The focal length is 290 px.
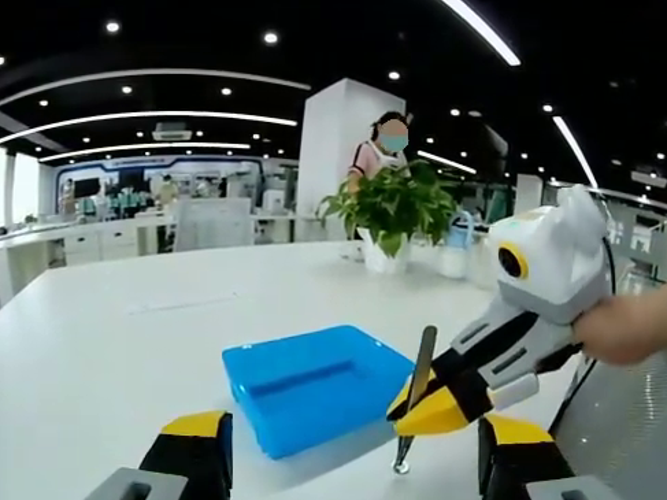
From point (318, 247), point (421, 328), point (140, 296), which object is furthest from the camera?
point (318, 247)

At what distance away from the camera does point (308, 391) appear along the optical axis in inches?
11.63

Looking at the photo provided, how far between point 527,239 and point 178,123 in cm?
567.6

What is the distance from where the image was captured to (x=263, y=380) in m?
0.295

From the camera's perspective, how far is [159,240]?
3.232m

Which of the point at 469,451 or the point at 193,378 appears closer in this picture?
the point at 469,451

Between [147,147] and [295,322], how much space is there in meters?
5.638

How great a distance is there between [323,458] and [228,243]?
160.9 cm

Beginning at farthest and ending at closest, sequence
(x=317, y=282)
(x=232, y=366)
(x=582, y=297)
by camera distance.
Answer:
1. (x=317, y=282)
2. (x=232, y=366)
3. (x=582, y=297)

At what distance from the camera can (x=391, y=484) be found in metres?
0.171

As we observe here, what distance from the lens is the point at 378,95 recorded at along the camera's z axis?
10.325ft

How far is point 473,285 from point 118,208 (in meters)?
5.271

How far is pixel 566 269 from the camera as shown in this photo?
127mm

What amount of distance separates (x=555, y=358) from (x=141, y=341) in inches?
19.68

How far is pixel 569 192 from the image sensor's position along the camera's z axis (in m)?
0.131

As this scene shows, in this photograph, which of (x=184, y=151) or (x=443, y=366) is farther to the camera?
(x=184, y=151)

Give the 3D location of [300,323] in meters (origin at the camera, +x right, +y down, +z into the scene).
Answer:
(-0.057, 0.125, 0.480)

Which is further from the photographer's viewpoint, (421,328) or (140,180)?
(140,180)

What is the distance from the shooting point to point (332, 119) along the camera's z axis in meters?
3.170

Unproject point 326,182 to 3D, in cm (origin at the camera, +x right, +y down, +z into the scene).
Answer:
(-8.5, -77.5, 327.8)

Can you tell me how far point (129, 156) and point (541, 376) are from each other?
6109 mm

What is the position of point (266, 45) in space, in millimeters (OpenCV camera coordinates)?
(-789, -2283, 2570)

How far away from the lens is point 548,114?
2686 millimetres
